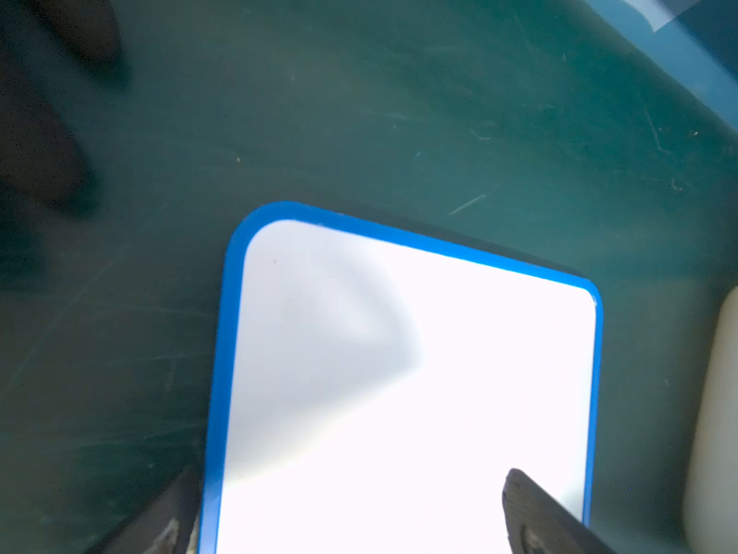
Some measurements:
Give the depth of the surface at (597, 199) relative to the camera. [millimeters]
Depth: 192 mm.
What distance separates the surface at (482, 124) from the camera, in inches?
Roughly 6.0 in from the viewpoint.
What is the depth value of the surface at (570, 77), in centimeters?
The depth is 18.3 cm.
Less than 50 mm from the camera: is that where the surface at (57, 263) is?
No
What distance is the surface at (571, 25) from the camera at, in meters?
Roughly 0.184 m from the viewpoint.
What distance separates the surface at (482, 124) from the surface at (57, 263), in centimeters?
They're about 16.8 cm apart.
